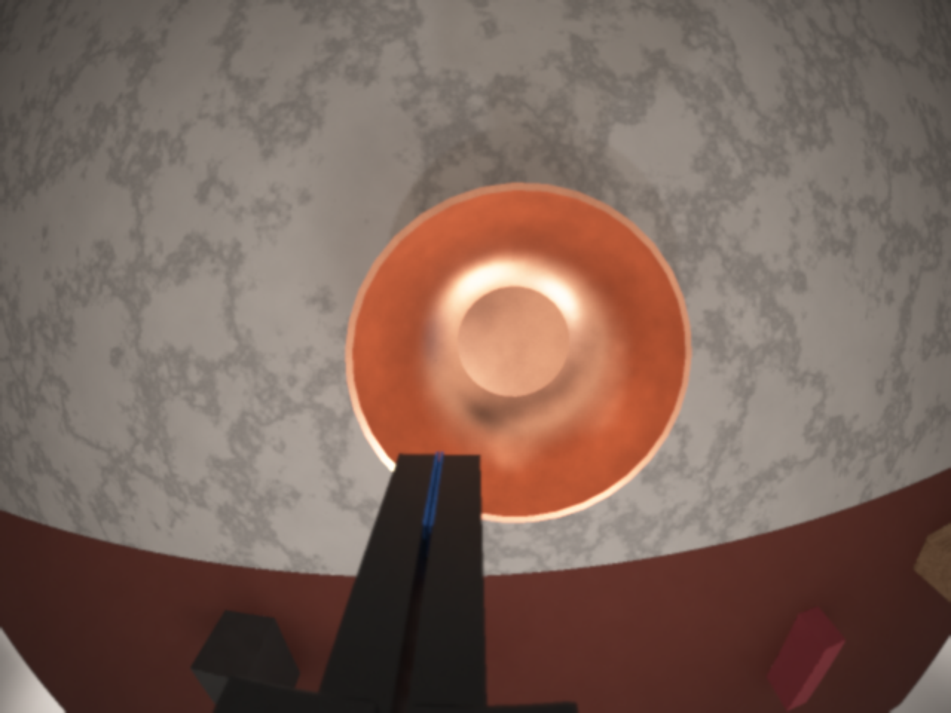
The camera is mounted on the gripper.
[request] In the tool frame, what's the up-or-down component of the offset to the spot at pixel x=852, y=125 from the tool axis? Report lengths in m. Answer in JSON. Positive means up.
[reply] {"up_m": 0.176}
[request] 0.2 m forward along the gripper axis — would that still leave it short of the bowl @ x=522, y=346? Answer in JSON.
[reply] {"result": false}
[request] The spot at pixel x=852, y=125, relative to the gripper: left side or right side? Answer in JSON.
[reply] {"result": "right"}
